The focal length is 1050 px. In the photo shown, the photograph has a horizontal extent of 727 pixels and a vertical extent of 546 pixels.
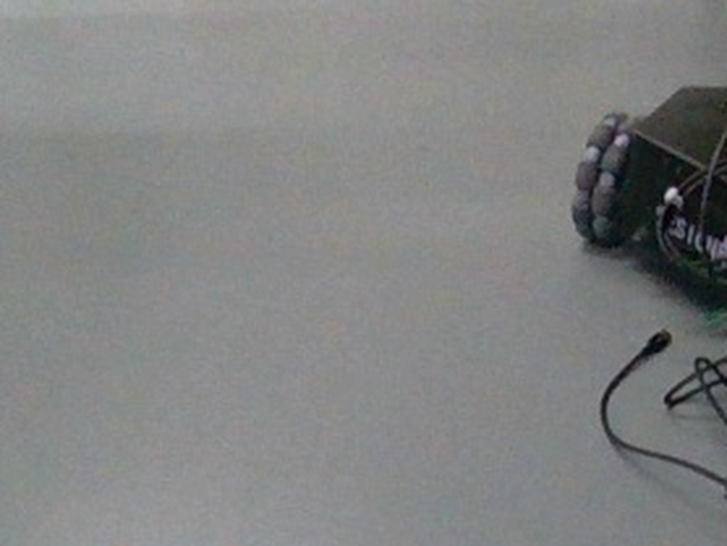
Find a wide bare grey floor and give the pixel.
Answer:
[288,327]

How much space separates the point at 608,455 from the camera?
0.902m

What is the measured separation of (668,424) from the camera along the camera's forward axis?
943mm

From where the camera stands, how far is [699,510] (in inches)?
33.01

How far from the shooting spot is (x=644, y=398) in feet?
3.221
